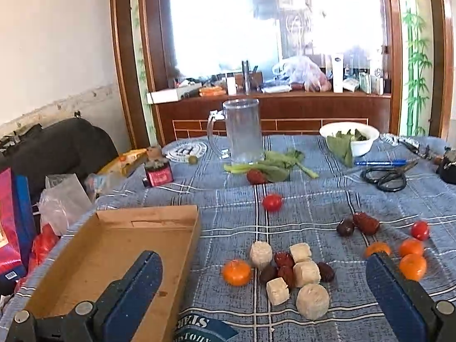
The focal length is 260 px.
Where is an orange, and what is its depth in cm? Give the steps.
Pixel: (237, 272)
Edges: (221, 272), (251, 272)
Size in the image = 251 - 221 = 30 px
True size: about 3.4 cm
Depth = focal length * true size / size in the image = 260 * 3.4 / 30 = 29.5 cm
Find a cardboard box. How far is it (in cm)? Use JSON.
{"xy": [112, 240], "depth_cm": 35.4}
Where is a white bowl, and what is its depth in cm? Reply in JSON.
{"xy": [360, 148], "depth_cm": 55.5}
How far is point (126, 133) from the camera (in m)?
1.558
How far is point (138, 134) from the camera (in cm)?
146.1
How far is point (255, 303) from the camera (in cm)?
25.6
